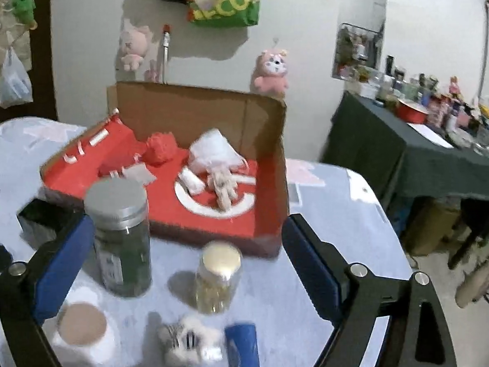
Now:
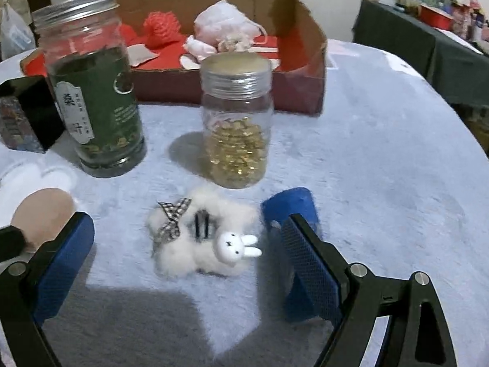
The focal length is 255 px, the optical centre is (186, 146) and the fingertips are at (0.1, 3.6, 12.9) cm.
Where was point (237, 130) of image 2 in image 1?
[216, 293]
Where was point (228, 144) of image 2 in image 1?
[209, 297]
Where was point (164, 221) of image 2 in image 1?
[168, 336]
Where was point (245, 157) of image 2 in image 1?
[218, 301]
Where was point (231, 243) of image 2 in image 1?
[207, 353]
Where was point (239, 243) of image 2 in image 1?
[211, 352]
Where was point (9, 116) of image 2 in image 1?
[42, 236]
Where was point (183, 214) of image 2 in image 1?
[180, 334]
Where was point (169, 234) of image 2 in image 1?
[172, 345]
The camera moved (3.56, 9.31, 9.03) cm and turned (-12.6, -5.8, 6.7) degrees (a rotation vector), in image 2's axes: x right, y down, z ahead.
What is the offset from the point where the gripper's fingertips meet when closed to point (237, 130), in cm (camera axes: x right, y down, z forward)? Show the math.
In image 1: (216, 293)
Lens distortion: too large to triangulate
Depth ~ 14.0 cm
Right of the camera = (x - centre x) * depth / focal length = (237 - 186) * 14.0 / 255 = 2.8 cm
Down from the camera = (y - centre y) * depth / focal length = (130 - 146) * 14.0 / 255 = -0.9 cm
From the fingertips = (right, down, depth) - fingertips = (2.8, -0.9, 14.0) - (0.1, 3.6, 12.9) = (2.7, -4.5, 1.1) cm
Between the fingers? no
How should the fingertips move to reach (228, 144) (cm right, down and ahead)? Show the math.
In image 1: (209, 297)
Lens distortion: too large to triangulate
Depth ~ 14.8 cm
Right of the camera = (x - centre x) * depth / focal length = (228 - 186) * 14.8 / 255 = 2.4 cm
Down from the camera = (y - centre y) * depth / focal length = (144 - 146) * 14.8 / 255 = -0.1 cm
From the fingertips = (right, down, depth) - fingertips = (2.4, -0.1, 14.8) - (0.1, 3.6, 12.9) = (2.3, -3.7, 1.9) cm
Between the fingers? no
